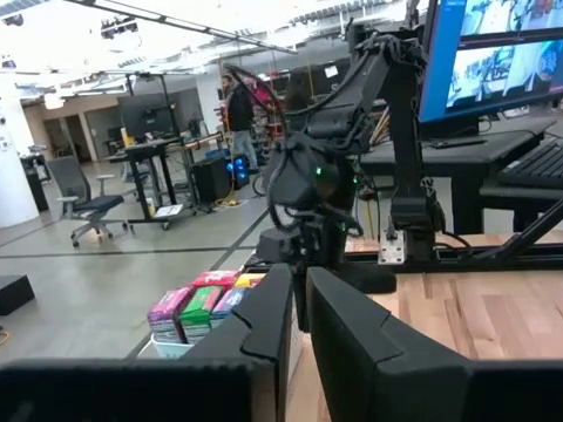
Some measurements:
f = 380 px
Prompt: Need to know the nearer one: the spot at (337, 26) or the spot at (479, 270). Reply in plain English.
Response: Of the spot at (337, 26) and the spot at (479, 270), the lower depth value goes to the spot at (479, 270).

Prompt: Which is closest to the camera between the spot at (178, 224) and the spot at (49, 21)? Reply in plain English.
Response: The spot at (178, 224) and the spot at (49, 21) differ in depth, and the closer of them is the spot at (178, 224).

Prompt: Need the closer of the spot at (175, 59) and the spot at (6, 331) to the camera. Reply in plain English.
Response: Comparing how far the spot at (175, 59) and the spot at (6, 331) are from the camera, the nearer is the spot at (6, 331).

